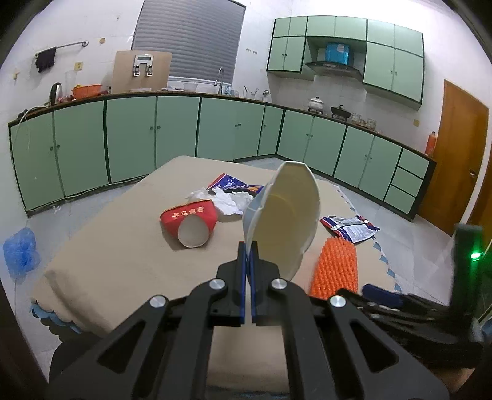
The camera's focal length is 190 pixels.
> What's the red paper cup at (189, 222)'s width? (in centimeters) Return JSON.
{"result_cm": 8.0}
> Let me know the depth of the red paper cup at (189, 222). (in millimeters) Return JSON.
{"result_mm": 253}
